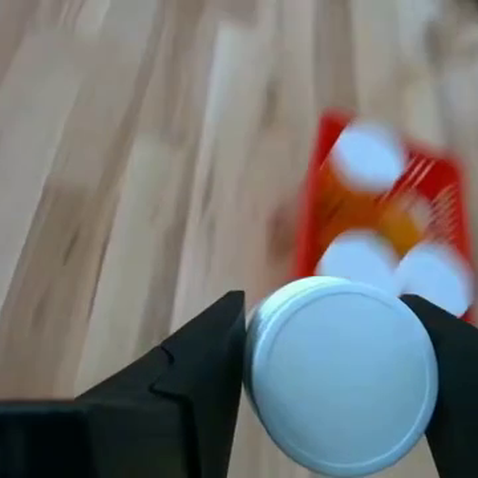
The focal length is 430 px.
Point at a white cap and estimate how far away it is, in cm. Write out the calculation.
Pixel: (341, 363)
Opposite edges: (246, 376), (437, 376)
Size in the image = 437 - 246 = 191 px
True size ~ 3.7 cm
Distance from the camera = focal length * true size / size in the image = 430 * 3.7 / 191 = 8.3 cm
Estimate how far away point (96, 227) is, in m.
0.26
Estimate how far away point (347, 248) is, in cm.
23.1
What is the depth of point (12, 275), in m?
0.23
